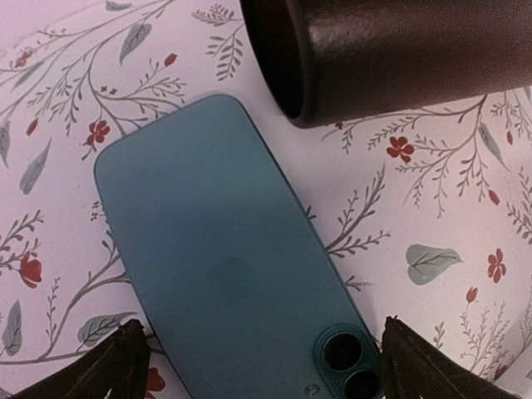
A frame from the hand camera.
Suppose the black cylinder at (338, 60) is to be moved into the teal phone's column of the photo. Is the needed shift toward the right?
no

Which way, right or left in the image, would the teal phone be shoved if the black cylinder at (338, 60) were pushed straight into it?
left

